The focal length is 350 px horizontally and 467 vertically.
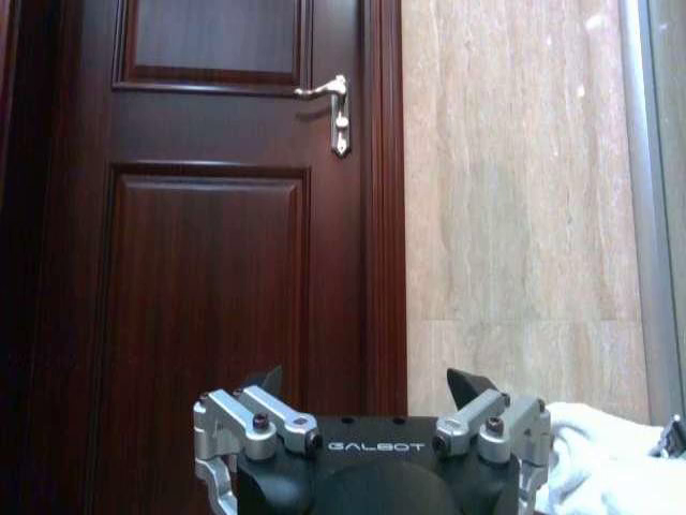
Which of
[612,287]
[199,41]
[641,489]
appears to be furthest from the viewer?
[199,41]

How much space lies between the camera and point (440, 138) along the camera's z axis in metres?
0.739

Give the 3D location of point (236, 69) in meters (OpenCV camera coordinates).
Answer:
(-0.269, -0.342, 0.825)

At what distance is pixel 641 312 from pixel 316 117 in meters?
0.778

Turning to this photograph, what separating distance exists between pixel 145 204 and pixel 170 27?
1.071ft

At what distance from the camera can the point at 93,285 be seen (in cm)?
74.9

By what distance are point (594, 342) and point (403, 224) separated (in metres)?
0.439

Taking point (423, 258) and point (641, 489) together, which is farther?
point (423, 258)

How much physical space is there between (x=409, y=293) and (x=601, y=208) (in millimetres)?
451

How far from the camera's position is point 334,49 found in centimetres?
85.0

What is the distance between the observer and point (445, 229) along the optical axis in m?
0.718

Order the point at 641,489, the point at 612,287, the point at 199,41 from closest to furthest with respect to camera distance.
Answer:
the point at 641,489 < the point at 612,287 < the point at 199,41

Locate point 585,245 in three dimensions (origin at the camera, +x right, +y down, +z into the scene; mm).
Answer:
(503, -26, 742)

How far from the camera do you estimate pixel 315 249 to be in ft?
2.613

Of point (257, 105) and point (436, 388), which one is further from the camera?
point (257, 105)

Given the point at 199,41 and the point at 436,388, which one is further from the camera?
the point at 199,41

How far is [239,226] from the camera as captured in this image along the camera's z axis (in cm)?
78.8

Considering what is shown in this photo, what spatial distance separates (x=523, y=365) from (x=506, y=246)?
18.3 centimetres

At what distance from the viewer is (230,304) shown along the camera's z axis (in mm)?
771

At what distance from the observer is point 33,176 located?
0.720 meters

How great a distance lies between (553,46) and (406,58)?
34.2 centimetres

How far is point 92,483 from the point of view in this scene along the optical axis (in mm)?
715

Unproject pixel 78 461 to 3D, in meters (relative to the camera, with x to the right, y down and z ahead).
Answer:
(-0.561, 0.311, 0.716)
